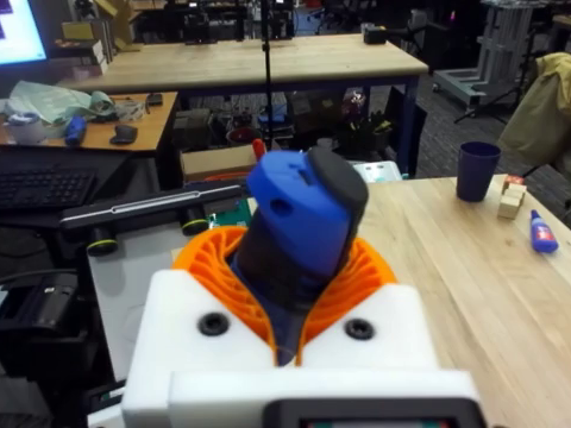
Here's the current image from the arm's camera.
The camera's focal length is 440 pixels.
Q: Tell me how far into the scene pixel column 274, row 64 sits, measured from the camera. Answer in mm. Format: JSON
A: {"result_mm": 2327}
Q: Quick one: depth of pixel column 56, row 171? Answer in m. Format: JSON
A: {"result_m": 0.983}
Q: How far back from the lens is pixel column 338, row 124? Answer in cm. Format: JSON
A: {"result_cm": 277.2}
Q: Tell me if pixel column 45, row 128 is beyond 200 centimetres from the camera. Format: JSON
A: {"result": false}
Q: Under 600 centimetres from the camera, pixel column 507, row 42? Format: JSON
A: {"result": true}
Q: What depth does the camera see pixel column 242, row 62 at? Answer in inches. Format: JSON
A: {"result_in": 91.2}
